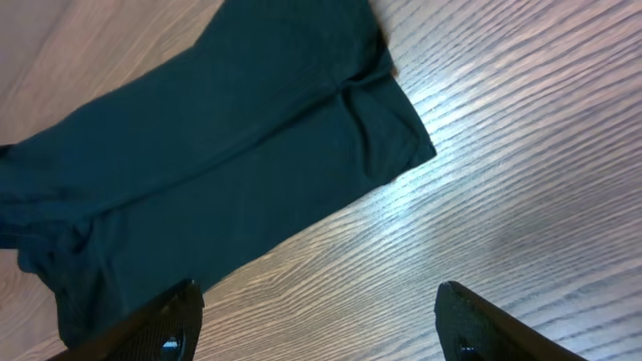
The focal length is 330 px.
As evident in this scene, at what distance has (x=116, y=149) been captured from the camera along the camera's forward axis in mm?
373

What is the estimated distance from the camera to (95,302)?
1.328 ft

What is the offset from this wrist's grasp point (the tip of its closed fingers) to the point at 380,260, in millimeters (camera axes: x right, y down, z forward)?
(52, 32, 173)

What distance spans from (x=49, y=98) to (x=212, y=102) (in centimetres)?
32.2

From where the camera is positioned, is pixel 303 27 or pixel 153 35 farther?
pixel 153 35

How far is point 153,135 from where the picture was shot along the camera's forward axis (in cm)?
35.2

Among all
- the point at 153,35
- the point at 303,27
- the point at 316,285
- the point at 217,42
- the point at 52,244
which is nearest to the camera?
the point at 303,27

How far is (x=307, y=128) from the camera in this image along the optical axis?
287 millimetres

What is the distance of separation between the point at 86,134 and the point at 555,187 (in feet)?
1.56

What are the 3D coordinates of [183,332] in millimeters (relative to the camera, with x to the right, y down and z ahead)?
(-35, 39, 83)

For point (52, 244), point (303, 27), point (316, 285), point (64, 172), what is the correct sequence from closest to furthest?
point (303, 27), point (316, 285), point (64, 172), point (52, 244)

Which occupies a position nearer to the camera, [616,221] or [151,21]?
[616,221]

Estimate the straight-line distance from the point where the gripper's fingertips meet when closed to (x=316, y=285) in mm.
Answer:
208

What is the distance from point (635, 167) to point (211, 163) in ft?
1.08

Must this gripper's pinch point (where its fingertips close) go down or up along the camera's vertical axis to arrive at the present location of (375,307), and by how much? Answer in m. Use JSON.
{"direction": "down", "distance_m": 0.072}

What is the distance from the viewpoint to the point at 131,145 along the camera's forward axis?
0.36 m

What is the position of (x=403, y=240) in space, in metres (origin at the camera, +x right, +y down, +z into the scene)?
(0.068, 0.049, 0.259)

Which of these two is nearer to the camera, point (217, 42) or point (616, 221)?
point (616, 221)

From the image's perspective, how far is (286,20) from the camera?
0.28 m

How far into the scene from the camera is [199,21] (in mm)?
342

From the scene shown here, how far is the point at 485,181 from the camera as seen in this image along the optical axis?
0.766ft

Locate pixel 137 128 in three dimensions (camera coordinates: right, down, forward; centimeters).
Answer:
(-20.1, -5.6, 36.1)

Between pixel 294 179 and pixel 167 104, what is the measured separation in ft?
0.55

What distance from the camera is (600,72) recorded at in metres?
0.20

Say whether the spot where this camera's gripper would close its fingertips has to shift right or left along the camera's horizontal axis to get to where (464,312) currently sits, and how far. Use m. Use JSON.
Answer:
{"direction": "right", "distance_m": 0.035}

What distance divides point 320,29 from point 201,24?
0.15 meters

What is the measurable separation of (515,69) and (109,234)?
45.5 cm
